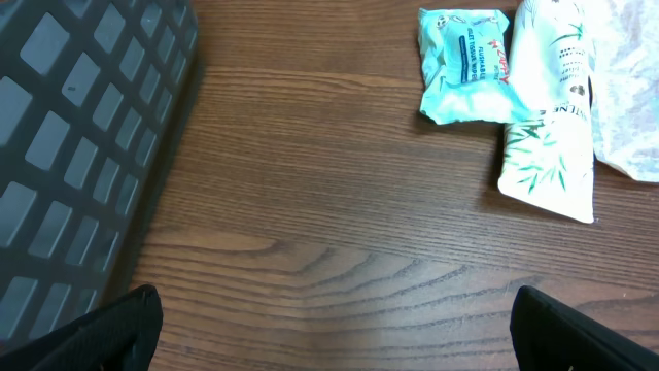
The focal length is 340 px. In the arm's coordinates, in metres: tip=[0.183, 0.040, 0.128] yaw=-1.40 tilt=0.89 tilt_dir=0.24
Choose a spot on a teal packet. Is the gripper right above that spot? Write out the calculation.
Teal packet: at (470, 94)
Going straight down, the gripper lands at: (345, 324)
Offset right in the picture ≈ 0.095 m
Offset up in the picture ≈ 0.159 m
Picture right, in the arm's axes = (cos(yaw), sin(yaw)) = (cos(-1.40), sin(-1.40)) = (0.170, -0.985)
Picture up, in the arm's axes = (-sin(yaw), cos(yaw)) = (0.985, 0.170)
Move = offset right · picture right + offset up · picture up = 0.095 · (0.170, -0.985) + 0.159 · (0.985, 0.170) = (0.173, -0.067) m
Target = tip + move = (0.183, 0.040) + (0.173, -0.067) = (0.356, -0.027) m
Length of the move = √(0.173² + (-0.067)²) = 0.186 m
Lined up (within 0.02 m)? 0.186 ≥ 0.02, so no
